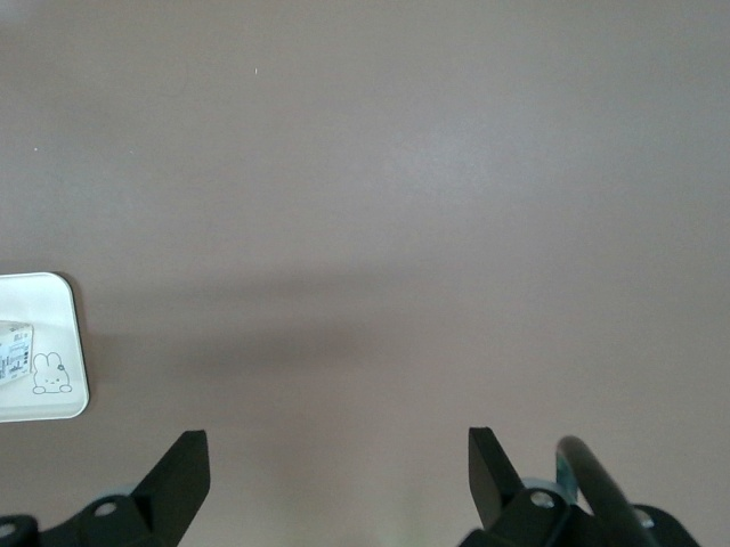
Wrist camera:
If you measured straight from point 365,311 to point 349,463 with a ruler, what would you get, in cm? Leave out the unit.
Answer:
23.3
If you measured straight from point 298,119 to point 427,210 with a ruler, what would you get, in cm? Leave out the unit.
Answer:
21.0
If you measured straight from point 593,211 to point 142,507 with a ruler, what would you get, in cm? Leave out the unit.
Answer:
61.6
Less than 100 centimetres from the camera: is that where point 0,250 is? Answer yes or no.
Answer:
Yes.
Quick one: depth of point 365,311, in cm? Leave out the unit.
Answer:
62.1
